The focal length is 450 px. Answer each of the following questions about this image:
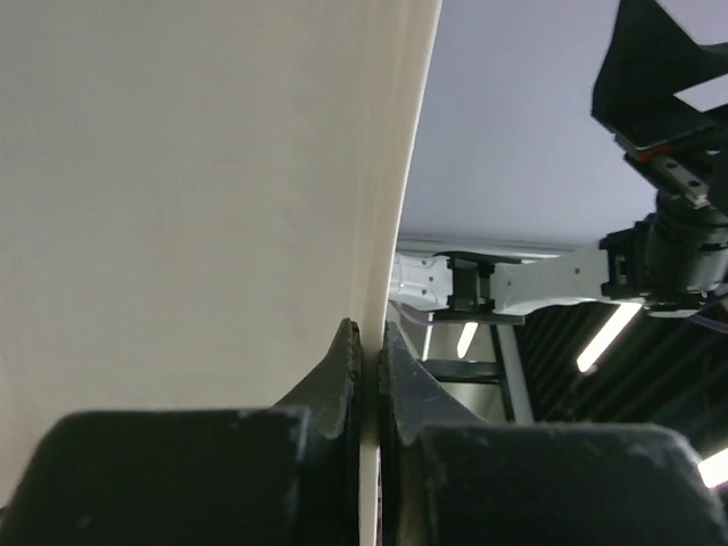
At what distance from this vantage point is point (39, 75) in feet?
0.598

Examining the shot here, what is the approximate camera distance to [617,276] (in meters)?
0.411

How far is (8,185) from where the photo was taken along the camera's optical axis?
0.198 metres

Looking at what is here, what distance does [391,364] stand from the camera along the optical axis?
0.102m

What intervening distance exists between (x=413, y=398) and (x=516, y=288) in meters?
0.494

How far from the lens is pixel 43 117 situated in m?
0.188

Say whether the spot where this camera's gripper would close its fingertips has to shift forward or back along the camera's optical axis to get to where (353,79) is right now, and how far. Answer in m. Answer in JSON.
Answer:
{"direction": "forward", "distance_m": 0.030}

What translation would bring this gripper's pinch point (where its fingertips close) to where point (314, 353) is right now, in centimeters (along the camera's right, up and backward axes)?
(-2.9, -2.1, -7.3)

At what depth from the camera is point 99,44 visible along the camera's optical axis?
0.584 ft

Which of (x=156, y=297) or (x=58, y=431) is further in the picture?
(x=156, y=297)

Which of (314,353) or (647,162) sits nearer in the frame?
(314,353)

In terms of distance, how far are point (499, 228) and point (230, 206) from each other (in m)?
0.796

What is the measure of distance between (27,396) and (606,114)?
1.304 feet

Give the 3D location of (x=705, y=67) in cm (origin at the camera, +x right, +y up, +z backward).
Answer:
(22.0, 13.5, -28.7)

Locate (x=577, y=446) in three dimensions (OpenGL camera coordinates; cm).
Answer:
(1.5, -1.3, -3.3)

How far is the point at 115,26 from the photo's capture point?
17.6 cm

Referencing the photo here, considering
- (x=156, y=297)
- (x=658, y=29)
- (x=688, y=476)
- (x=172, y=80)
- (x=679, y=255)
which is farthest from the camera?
(x=679, y=255)

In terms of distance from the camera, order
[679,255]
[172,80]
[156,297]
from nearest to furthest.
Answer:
[172,80]
[156,297]
[679,255]

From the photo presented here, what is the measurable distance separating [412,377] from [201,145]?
14.7cm

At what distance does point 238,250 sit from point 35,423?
165 millimetres

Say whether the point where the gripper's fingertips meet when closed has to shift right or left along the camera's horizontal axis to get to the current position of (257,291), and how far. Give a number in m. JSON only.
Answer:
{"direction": "left", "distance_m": 0.055}

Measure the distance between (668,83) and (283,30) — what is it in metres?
0.262

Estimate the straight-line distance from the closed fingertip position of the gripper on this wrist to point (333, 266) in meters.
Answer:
0.065

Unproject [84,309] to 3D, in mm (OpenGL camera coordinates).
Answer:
(-142, -18, -220)

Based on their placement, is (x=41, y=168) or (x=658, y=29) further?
(x=658, y=29)

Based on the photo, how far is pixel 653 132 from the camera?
0.288 metres

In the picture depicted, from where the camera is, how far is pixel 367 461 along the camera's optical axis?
107 millimetres
